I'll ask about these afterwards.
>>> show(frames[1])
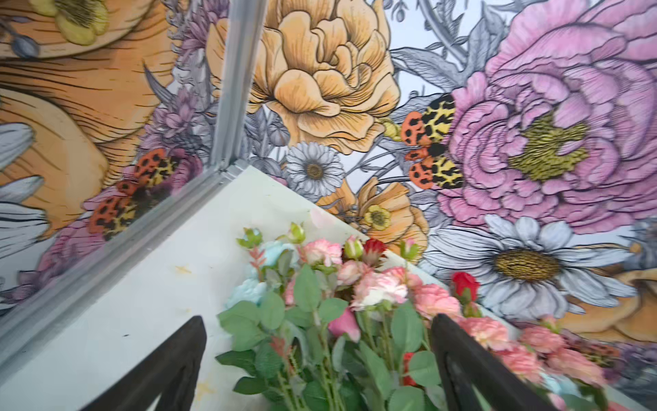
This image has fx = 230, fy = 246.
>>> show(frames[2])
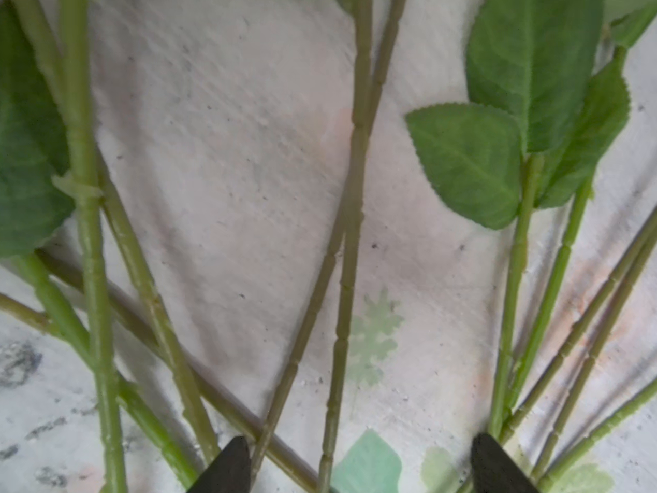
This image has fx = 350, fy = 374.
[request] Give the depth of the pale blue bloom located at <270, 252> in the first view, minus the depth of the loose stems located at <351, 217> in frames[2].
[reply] 19.3 cm.
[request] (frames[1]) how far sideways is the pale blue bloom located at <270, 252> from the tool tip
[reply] Left: 6.9 cm.
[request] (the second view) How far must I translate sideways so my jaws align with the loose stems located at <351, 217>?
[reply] Left: 0.5 cm.
